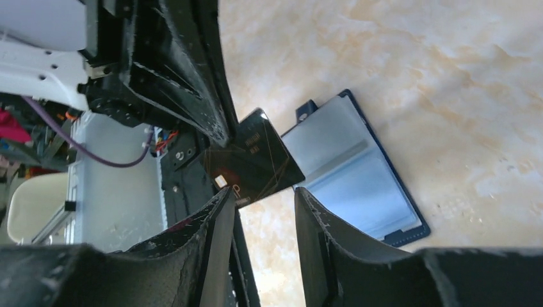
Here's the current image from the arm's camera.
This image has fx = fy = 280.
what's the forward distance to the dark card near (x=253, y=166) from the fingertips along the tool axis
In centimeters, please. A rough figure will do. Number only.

3

